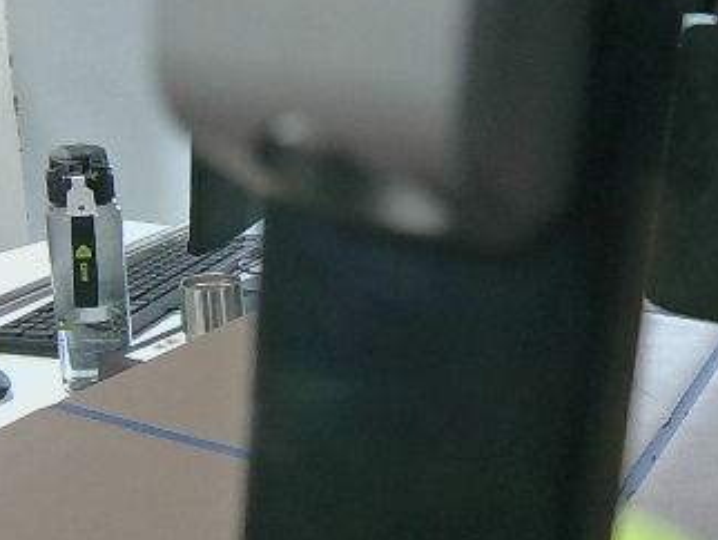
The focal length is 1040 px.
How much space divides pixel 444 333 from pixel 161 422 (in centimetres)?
66.6

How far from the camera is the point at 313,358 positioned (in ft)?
0.30

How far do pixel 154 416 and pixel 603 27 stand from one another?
0.69m

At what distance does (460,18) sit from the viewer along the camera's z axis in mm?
69

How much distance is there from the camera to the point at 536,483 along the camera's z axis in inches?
3.40

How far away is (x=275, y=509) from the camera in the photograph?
0.10 m

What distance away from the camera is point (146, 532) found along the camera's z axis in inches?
22.87

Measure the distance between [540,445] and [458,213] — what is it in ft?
0.07

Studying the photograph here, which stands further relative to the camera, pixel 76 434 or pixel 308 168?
pixel 76 434

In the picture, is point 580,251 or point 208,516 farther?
point 208,516

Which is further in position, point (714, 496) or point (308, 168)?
point (714, 496)

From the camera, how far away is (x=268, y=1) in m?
0.08

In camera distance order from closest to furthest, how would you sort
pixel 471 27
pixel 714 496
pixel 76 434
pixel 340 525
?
pixel 471 27 < pixel 340 525 < pixel 714 496 < pixel 76 434

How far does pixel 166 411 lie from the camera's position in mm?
744

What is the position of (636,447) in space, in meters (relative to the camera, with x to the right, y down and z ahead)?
(0.179, 0.115, 0.659)

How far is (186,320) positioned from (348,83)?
3.078ft

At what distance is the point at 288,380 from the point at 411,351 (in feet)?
0.04

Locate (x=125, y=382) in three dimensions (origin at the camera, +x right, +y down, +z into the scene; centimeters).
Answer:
(-17.5, 8.5, 80.0)

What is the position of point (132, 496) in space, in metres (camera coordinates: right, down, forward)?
(-0.132, 0.133, 0.622)

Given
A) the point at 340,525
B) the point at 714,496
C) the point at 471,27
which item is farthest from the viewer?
the point at 714,496

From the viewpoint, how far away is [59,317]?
1.04 metres

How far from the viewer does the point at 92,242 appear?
101.6 centimetres
